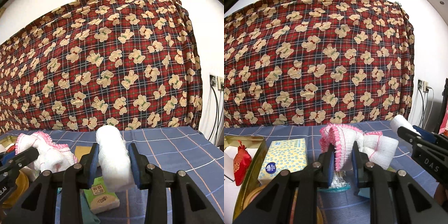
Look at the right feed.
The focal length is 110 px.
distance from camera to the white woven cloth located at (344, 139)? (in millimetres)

I'd say 102 mm.

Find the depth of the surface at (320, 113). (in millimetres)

The camera is 477 mm from the surface at (320, 113).

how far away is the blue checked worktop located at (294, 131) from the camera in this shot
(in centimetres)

It's about 39.0 cm away.

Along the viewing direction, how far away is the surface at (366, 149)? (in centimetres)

It's 11.8 cm away.

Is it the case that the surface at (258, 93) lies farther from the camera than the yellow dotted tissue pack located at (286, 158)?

Yep

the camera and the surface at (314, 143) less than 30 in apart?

Yep

